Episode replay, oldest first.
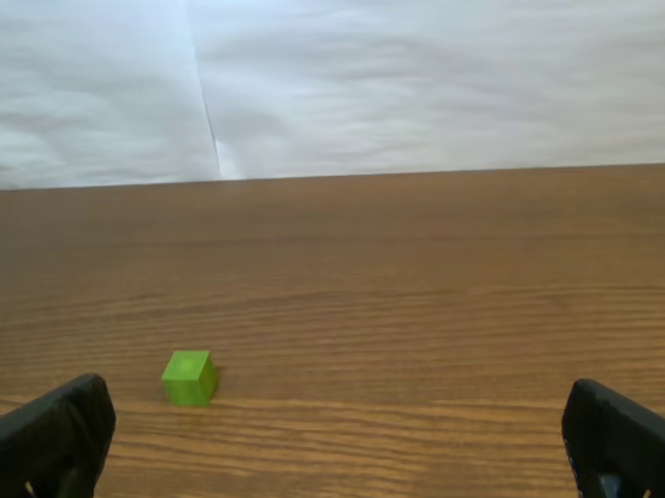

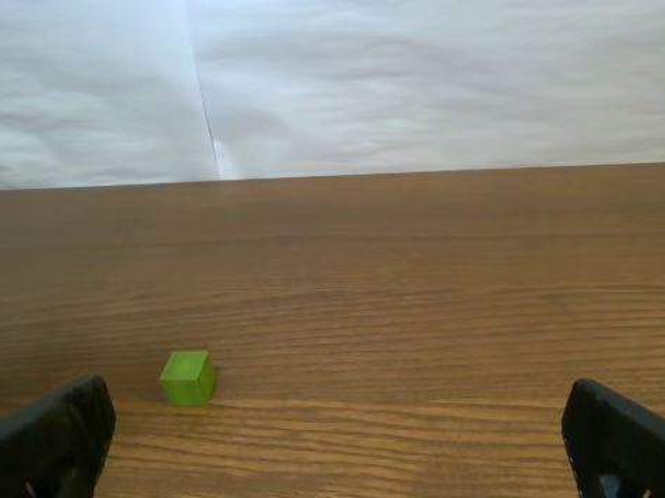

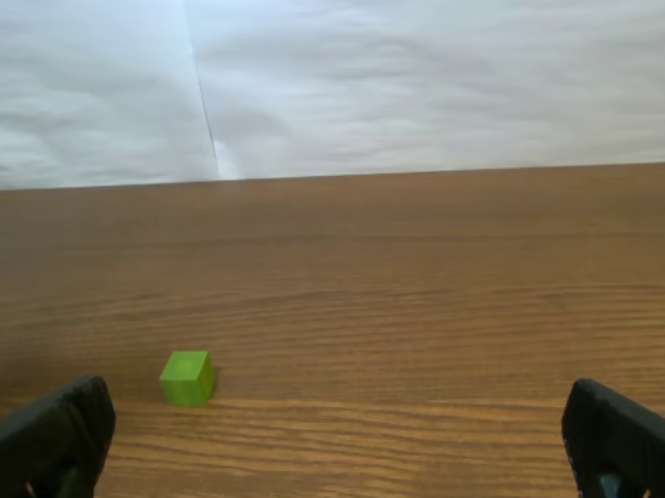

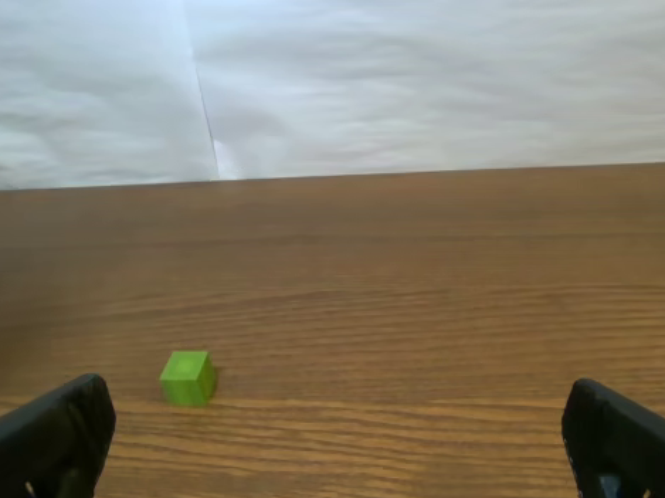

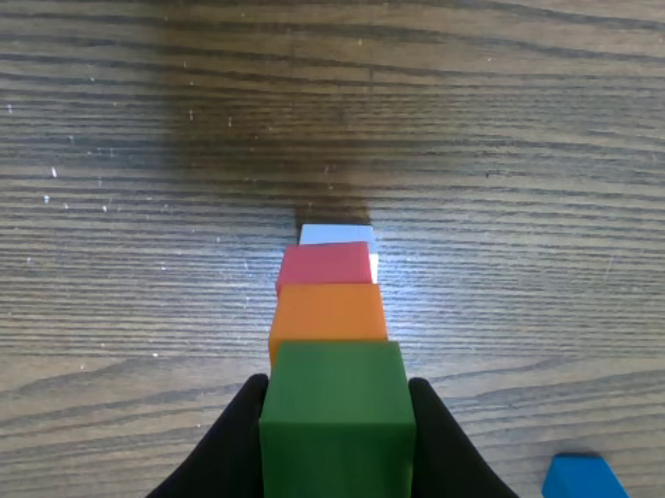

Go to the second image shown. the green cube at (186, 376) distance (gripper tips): 23.8cm
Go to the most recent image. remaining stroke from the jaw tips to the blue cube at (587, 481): 5.8cm
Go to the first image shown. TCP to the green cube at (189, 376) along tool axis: 13.9cm
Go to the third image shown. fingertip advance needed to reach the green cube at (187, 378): 13.8cm
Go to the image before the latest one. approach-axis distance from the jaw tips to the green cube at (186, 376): 13.9cm
